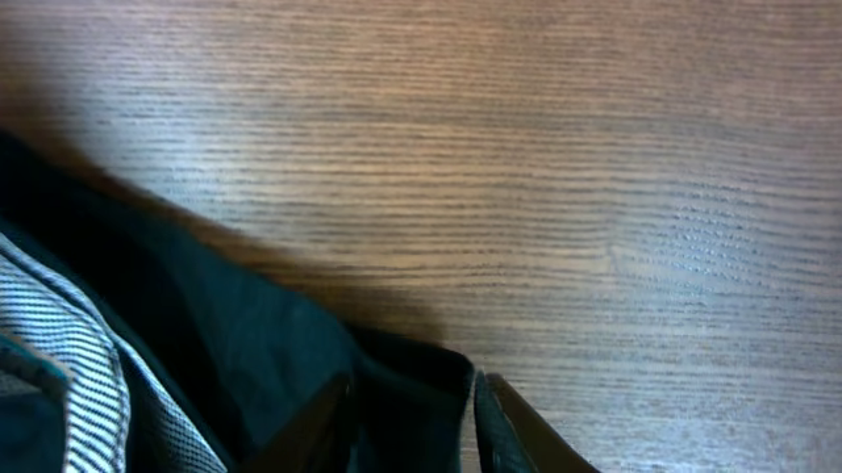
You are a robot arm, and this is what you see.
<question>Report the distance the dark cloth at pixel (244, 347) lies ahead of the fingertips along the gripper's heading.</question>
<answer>about 3.6 cm</answer>
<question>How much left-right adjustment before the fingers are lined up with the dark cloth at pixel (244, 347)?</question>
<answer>left: 5.5 cm</answer>
